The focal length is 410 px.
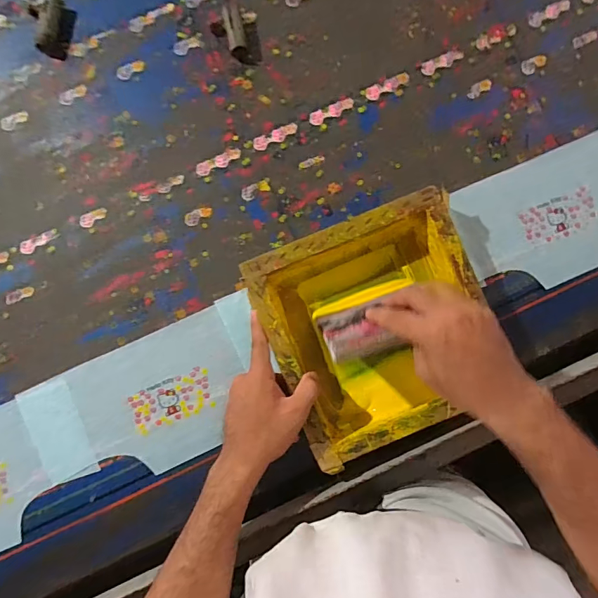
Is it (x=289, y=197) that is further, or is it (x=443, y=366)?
(x=289, y=197)

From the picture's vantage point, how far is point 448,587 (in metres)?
0.258

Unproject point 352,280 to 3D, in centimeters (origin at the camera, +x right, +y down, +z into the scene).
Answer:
(6.6, -2.2, 50.1)

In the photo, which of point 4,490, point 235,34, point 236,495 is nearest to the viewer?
point 236,495

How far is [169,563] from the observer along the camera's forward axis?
1.207 ft

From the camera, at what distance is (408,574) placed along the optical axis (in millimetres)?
279

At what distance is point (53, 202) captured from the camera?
53.3cm

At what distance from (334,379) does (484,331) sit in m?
0.190

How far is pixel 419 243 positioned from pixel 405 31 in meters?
0.274

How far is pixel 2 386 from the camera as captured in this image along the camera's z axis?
500 mm

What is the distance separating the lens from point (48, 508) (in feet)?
1.576

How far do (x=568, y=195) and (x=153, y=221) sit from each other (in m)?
0.513

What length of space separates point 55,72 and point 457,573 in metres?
0.695

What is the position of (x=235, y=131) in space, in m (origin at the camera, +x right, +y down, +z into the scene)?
(-0.077, -0.204, 0.533)

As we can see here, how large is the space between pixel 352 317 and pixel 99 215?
1.099 feet

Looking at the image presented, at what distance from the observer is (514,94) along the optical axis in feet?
1.724

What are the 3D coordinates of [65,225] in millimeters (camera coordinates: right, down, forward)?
(-282, -86, 528)

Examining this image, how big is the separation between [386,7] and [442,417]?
516 millimetres

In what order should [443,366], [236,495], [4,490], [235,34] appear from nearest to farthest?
[443,366]
[236,495]
[4,490]
[235,34]

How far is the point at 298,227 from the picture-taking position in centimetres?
51.2

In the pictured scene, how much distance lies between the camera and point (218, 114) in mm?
539

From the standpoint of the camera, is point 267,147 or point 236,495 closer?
point 236,495

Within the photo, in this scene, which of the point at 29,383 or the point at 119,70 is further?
the point at 119,70
